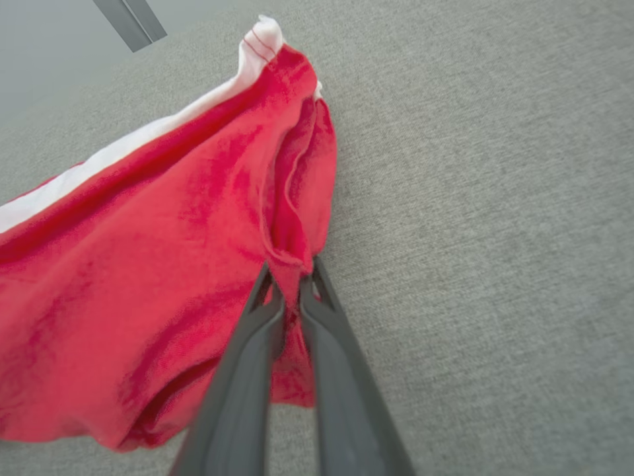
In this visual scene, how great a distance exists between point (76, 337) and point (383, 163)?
14.6 cm

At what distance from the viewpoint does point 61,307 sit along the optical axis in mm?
116

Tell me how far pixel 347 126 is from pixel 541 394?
130 mm

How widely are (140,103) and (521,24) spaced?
0.237 meters

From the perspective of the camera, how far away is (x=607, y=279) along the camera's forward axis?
4.45 inches

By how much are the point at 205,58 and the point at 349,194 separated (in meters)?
0.173

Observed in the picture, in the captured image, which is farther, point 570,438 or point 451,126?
point 451,126

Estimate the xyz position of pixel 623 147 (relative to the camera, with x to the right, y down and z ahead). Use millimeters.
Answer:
(117, -34, 132)

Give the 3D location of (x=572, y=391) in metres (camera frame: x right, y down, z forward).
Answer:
(0.075, 0.045, 0.102)

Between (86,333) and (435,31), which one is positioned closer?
(86,333)

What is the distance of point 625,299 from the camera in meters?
0.110

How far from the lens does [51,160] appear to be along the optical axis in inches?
8.54

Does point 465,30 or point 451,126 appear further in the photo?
point 465,30

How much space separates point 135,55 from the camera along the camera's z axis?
0.283 metres

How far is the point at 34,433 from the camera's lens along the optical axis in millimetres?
110

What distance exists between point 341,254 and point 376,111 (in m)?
0.079

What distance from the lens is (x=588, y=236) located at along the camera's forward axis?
0.120 m

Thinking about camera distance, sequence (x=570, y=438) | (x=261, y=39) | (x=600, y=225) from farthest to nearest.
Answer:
(x=261, y=39)
(x=600, y=225)
(x=570, y=438)

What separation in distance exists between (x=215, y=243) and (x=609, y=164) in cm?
15.1

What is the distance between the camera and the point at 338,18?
0.710 ft

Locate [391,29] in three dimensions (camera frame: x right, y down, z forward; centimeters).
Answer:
(4.4, -12.4, 19.6)

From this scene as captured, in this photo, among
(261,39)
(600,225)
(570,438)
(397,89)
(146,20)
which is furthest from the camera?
(146,20)

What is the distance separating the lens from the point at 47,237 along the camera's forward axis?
151 mm
